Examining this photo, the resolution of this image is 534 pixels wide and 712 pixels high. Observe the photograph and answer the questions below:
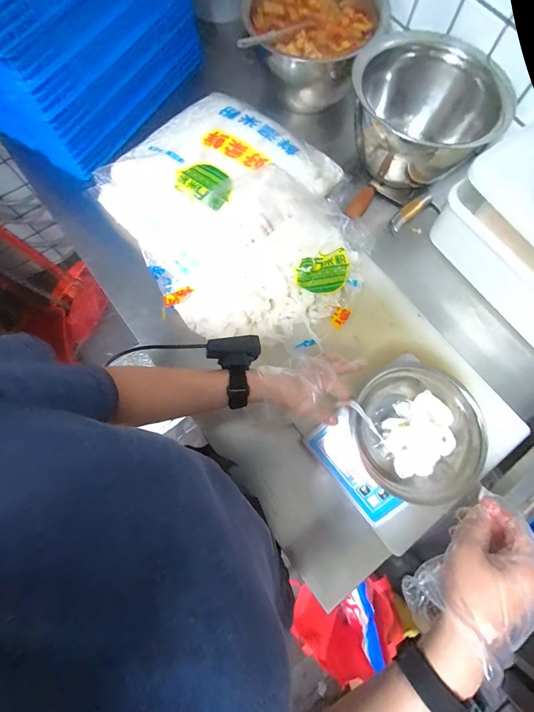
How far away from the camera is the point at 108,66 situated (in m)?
0.604

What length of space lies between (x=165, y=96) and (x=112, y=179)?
0.301 m

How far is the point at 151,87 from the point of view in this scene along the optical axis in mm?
707

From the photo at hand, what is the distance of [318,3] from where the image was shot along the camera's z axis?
67.3 centimetres

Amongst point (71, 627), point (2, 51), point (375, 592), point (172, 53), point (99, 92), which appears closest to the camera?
point (71, 627)

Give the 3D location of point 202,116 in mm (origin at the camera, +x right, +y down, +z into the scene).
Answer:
(-127, -473, 636)

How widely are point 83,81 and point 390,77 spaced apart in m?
0.568

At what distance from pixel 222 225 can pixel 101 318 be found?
1.161m

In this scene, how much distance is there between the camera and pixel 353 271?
2.002 feet

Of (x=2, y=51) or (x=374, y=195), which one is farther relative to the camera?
(x=374, y=195)

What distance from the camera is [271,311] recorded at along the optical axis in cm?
57.9

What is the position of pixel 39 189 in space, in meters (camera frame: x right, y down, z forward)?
(-0.861, -0.629, 1.217)

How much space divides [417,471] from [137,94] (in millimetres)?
900

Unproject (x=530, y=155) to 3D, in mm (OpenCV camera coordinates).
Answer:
(404, -307, 493)

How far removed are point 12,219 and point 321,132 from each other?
123.0 cm

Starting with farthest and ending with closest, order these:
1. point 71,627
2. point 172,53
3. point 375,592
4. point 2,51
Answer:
point 375,592
point 172,53
point 2,51
point 71,627

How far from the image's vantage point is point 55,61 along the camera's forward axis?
0.530m

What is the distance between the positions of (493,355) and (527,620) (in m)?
0.560

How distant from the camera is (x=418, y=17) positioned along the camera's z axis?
655 mm

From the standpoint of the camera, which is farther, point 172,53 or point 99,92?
point 172,53

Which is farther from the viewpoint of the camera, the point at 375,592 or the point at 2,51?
the point at 375,592

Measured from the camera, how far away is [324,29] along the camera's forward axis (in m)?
0.669

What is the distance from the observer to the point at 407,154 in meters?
0.611
